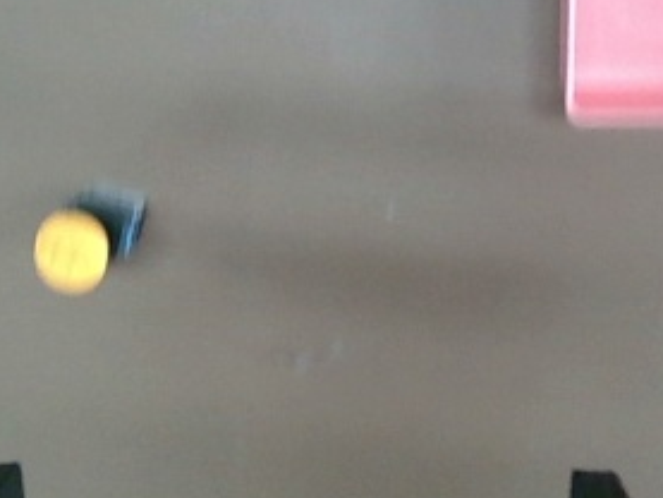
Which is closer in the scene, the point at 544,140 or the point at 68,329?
the point at 544,140

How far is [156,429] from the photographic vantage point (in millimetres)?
601

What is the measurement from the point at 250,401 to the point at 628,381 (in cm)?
23.2

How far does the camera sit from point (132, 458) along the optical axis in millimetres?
608

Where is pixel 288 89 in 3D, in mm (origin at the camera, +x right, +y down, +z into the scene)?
(-25, -92, 532)

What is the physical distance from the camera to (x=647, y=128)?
0.520 metres

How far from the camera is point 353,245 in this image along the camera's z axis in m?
0.555

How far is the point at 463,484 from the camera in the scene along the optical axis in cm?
59.4

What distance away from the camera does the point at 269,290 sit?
568 millimetres

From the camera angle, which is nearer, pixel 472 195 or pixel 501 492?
pixel 472 195

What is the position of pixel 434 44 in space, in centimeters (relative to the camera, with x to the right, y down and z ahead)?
(5.9, -11.7, 51.7)

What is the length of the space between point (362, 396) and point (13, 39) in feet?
0.978

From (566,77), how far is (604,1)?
67 millimetres

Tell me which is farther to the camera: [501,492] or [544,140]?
[501,492]

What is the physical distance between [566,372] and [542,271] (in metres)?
0.066

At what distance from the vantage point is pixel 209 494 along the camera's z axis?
61.1 cm

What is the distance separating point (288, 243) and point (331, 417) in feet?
0.377

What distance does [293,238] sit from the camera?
557mm

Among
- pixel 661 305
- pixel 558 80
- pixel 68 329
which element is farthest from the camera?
pixel 68 329

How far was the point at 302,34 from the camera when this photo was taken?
0.522m

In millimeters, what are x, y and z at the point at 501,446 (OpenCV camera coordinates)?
(106, 121, 585)

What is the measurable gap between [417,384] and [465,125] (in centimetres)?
16.2

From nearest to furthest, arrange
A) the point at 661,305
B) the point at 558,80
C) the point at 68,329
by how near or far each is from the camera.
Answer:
the point at 558,80 → the point at 661,305 → the point at 68,329
